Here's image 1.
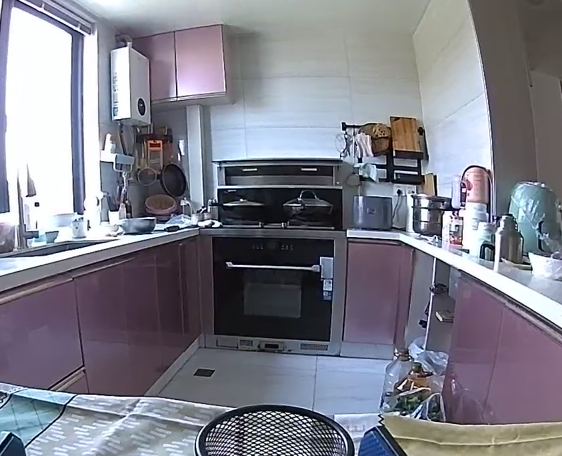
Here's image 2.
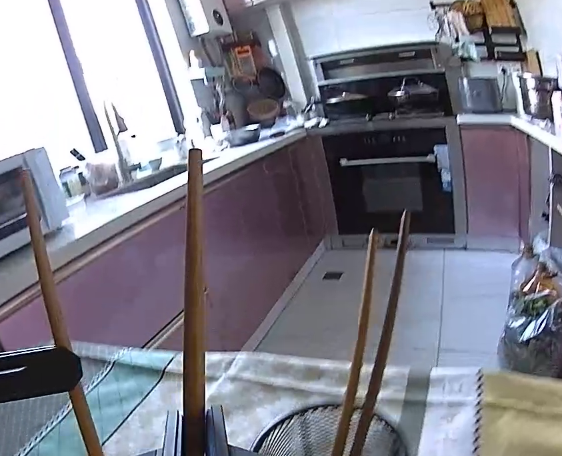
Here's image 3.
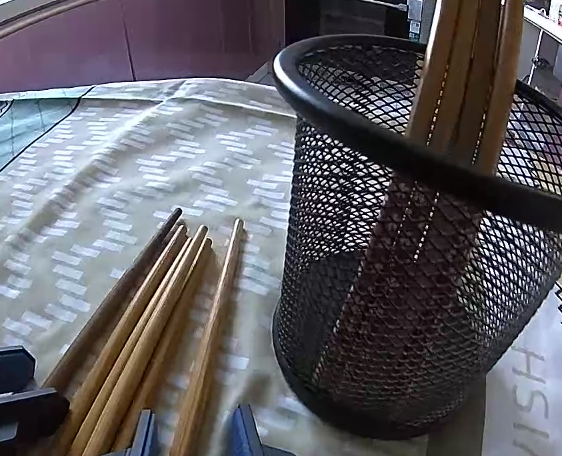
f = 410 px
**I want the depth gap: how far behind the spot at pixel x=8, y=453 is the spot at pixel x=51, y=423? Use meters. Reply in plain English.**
Along the depth axis, the spot at pixel x=51, y=423 lies beyond the spot at pixel x=8, y=453 by 0.02 meters.

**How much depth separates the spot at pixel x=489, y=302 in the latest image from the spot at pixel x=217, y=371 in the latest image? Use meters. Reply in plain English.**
The front-to-back separation from the spot at pixel x=489, y=302 in the latest image back to the spot at pixel x=217, y=371 in the latest image is 0.05 meters.

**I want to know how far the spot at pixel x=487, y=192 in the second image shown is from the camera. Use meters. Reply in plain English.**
The scene depth at the spot at pixel x=487, y=192 in the second image shown is 2.18 meters.

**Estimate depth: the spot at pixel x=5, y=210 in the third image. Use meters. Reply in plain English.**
From the lens, the spot at pixel x=5, y=210 in the third image is about 0.20 meters away.

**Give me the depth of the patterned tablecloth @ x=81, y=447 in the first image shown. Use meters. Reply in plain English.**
The range from the camera to the patterned tablecloth @ x=81, y=447 in the first image shown is 0.31 meters.

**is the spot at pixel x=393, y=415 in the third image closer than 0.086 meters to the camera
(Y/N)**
N.

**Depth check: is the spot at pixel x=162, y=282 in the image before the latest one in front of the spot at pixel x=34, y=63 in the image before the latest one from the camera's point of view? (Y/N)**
Y.

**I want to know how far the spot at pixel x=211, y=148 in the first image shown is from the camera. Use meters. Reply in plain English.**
The spot at pixel x=211, y=148 in the first image shown lies at roughly 3.04 meters from the camera.

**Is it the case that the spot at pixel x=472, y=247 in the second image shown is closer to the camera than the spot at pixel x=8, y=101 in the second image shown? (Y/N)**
N.

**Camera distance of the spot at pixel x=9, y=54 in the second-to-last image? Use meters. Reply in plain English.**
Along the camera's viewing axis, the spot at pixel x=9, y=54 in the second-to-last image is 1.37 meters out.

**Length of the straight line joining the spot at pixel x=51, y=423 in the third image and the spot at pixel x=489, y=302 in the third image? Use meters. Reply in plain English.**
The direct distance between the spot at pixel x=51, y=423 in the third image and the spot at pixel x=489, y=302 in the third image works out to 0.13 meters.

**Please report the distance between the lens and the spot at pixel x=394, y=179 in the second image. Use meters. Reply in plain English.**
The camera is separated from the spot at pixel x=394, y=179 in the second image by 2.37 meters.

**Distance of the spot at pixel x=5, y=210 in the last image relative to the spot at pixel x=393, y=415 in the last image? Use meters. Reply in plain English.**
From the spot at pixel x=393, y=415 in the last image to the spot at pixel x=5, y=210 in the last image it is 0.22 meters.

